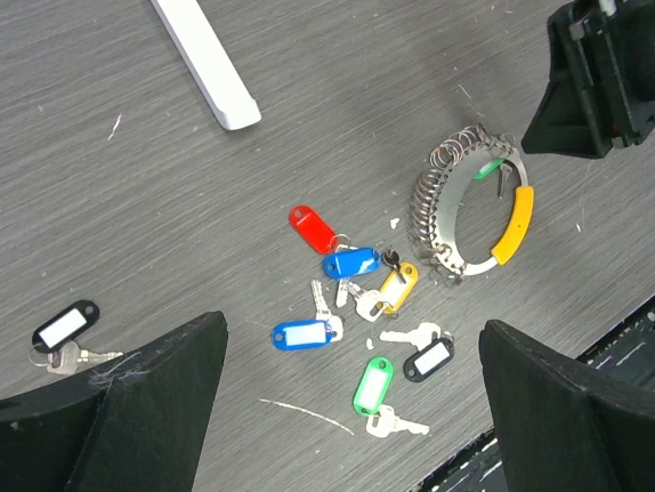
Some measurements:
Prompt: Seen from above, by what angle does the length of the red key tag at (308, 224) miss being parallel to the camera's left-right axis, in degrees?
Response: 45

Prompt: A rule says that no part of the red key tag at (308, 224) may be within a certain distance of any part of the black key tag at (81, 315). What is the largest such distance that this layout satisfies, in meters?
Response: 0.16

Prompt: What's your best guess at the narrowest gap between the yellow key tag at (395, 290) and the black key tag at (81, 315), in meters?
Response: 0.21

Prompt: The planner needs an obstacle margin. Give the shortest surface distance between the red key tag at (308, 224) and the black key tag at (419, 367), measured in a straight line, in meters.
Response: 0.11

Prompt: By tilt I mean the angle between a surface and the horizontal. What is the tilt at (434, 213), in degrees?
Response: 3

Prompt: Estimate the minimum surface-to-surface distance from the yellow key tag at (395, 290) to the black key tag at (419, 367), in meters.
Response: 0.04

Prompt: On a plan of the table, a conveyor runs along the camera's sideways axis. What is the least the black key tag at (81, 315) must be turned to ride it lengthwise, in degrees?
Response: 39

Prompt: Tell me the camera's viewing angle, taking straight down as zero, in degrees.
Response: 15

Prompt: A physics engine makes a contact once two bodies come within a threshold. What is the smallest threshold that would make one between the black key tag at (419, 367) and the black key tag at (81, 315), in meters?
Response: 0.24

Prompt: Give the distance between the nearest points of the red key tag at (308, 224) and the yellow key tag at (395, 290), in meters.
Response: 0.05

